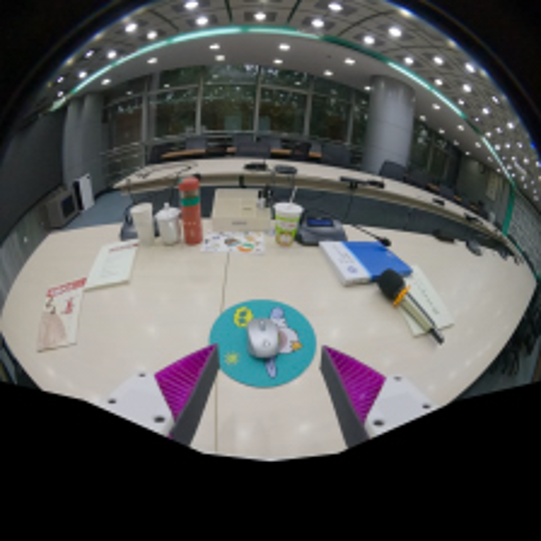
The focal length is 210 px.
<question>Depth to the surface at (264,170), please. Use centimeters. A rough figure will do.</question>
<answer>169 cm.</answer>
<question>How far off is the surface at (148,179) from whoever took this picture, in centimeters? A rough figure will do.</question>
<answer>154 cm.</answer>
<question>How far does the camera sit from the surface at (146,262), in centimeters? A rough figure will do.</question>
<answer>59 cm.</answer>
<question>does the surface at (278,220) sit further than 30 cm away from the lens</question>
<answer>Yep.</answer>
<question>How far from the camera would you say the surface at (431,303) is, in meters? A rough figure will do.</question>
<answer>0.52 m.</answer>
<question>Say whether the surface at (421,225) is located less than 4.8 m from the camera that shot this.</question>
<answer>Yep.</answer>
